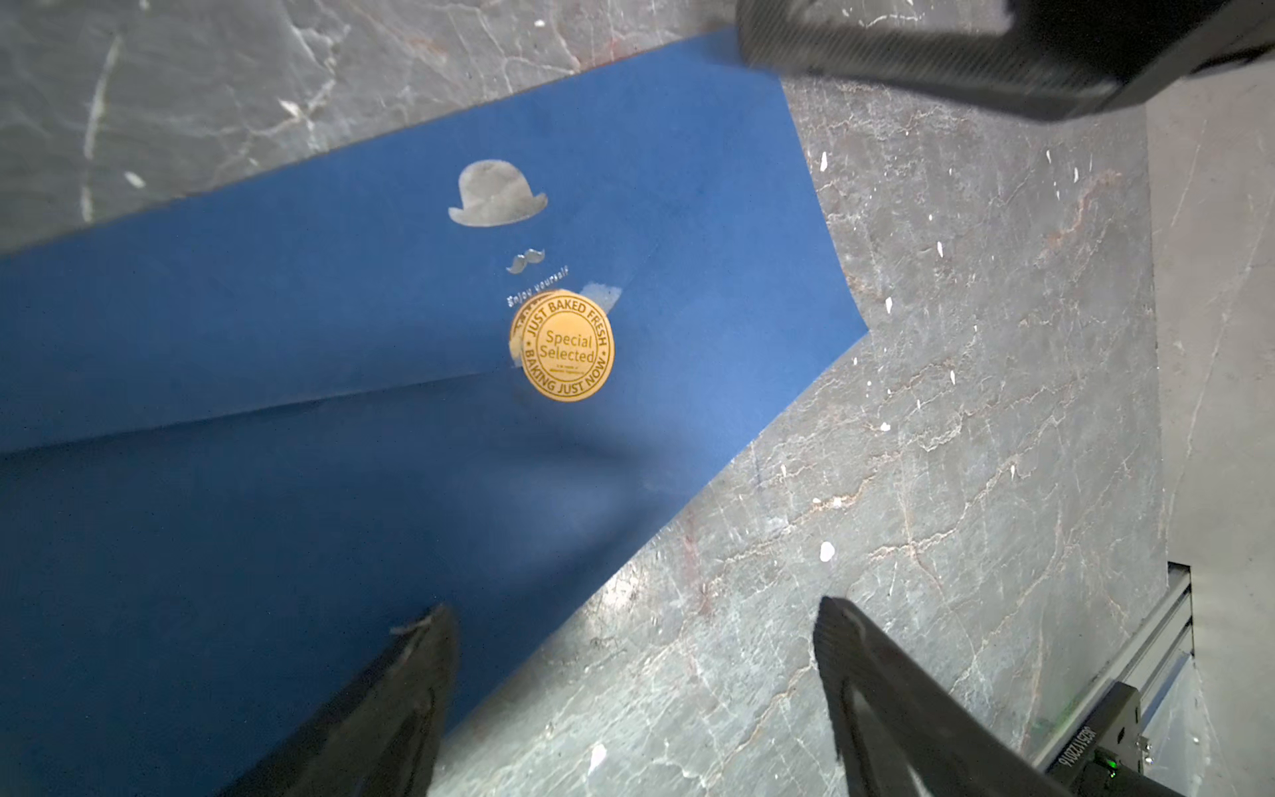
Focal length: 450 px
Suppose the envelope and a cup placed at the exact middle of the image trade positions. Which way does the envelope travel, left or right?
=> Right.
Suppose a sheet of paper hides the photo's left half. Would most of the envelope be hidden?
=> Yes.
